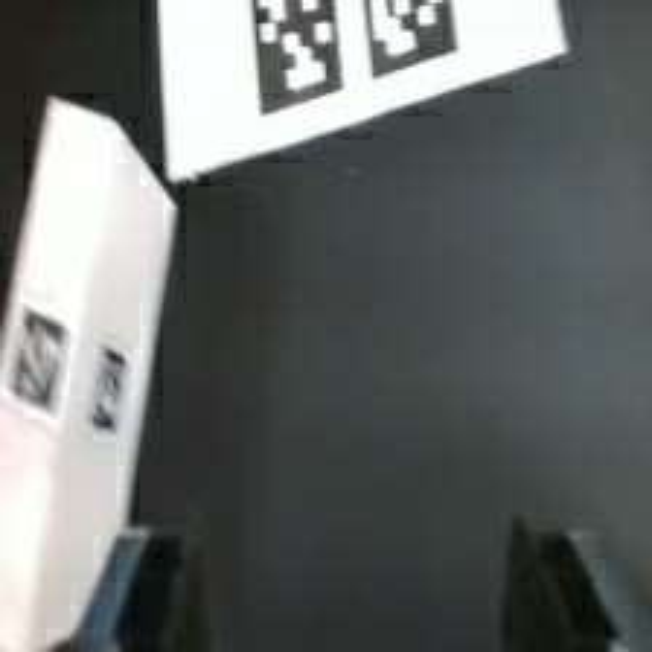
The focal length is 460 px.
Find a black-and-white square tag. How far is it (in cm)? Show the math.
Position in the image: (42, 356)
Opposite edges: (14, 359), (66, 365)
Size in pixels = sqrt((66 - 14)^2 + (365 - 359)^2) = 52 px
Actual size: about 2.1 cm
Depth = focal length * actual size / size in pixels = 460 * 2.1 / 52 = 18.6 cm
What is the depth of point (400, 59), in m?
0.240
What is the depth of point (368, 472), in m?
0.218
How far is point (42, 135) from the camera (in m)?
0.256
